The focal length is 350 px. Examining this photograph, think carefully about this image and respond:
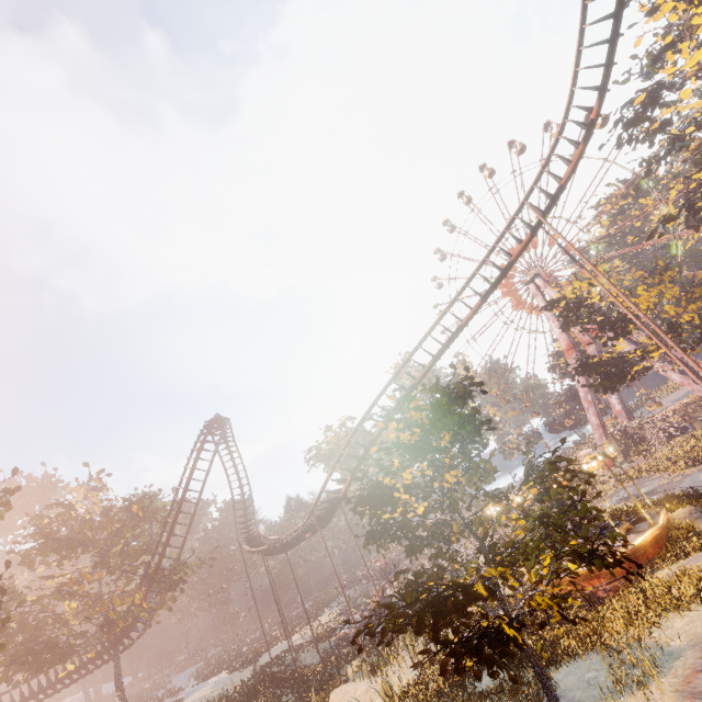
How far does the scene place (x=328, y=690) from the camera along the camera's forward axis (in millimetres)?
20578

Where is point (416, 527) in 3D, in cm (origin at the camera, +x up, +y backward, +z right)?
(-406, -809, 150)

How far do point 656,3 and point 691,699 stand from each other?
40717mm

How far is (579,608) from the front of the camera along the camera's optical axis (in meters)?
16.3

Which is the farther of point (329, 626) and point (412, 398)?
point (329, 626)

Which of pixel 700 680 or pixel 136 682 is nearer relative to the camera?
pixel 700 680

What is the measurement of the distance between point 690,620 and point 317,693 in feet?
78.5

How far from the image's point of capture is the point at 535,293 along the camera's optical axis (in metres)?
52.9

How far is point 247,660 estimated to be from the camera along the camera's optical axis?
4000 cm

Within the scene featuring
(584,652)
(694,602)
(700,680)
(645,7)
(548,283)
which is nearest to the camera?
(700,680)

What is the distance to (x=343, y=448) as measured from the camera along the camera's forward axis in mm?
22281

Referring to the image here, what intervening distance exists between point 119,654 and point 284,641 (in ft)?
63.4

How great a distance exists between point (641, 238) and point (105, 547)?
306 feet

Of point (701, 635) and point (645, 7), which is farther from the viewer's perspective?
point (645, 7)

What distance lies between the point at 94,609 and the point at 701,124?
223 ft

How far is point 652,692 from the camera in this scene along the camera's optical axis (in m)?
7.57

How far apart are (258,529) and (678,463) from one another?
4085 centimetres

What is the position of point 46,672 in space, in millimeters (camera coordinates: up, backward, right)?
(-22313, -24328, -21097)

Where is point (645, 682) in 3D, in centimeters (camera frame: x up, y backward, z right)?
(-757, -801, 672)

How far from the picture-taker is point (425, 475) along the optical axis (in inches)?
292

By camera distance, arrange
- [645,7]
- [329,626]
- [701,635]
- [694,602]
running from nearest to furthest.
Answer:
[701,635] → [694,602] → [645,7] → [329,626]

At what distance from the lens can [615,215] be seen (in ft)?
225

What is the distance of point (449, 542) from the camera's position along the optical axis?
26.8 ft
